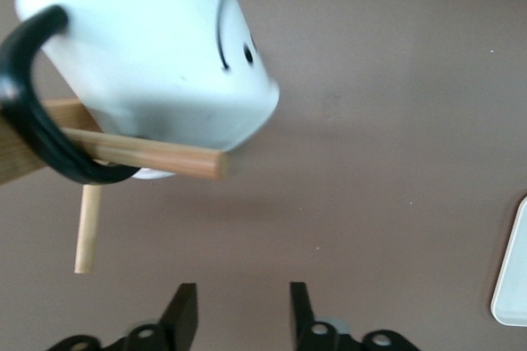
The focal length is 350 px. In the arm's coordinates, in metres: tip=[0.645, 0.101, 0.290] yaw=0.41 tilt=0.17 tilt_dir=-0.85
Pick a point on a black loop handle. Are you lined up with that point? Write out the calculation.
Black loop handle: at (23, 111)
Where the gripper would land: (244, 163)
Gap right in the picture ≈ -0.060 m
Gap up in the picture ≈ 0.095 m
Picture right, in the arm's axes = (cos(yaw), sin(yaw)) = (cos(0.41), sin(0.41)) = (0.917, 0.399)
Picture up, in the arm's axes = (-sin(yaw), cos(yaw)) = (-0.399, 0.917)
Move = gap right × picture right + gap up × picture up = -0.060 × (0.917, 0.399) + 0.095 × (-0.399, 0.917) = (-0.093, 0.063) m
Target = tip + move = (0.645, 0.101) + (-0.093, 0.063) = (0.552, 0.164) m
Distance to move = √((-0.093)² + 0.063²) = 0.112 m
Lined up (within 0.02 m)? 0.112 ≥ 0.02, so no
